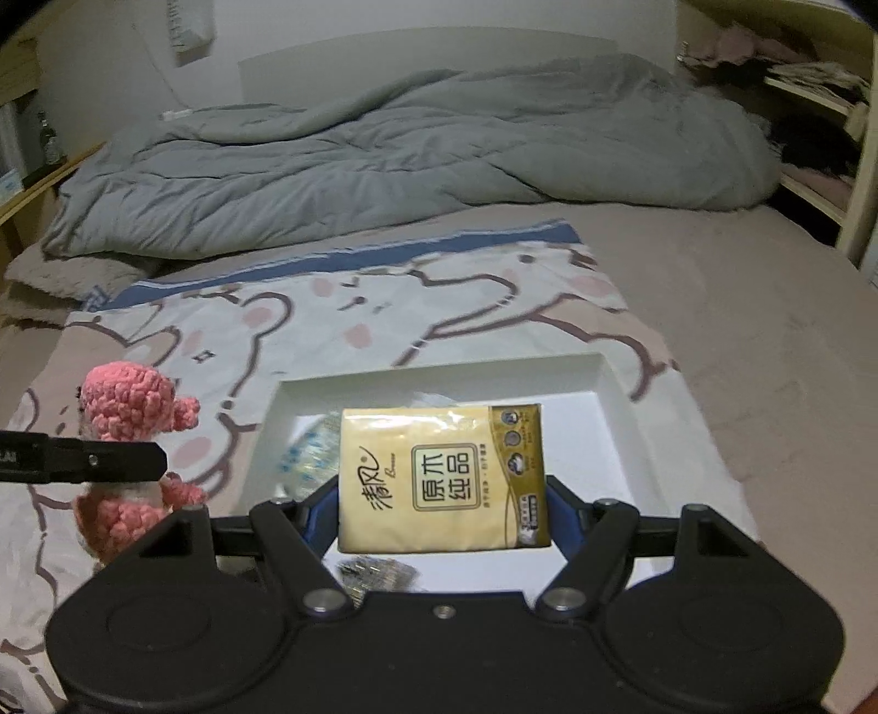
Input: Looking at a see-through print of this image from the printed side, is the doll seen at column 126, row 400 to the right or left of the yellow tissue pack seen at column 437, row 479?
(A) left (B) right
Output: (A)
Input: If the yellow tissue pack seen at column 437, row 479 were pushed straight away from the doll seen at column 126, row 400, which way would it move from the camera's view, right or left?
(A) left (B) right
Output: (B)
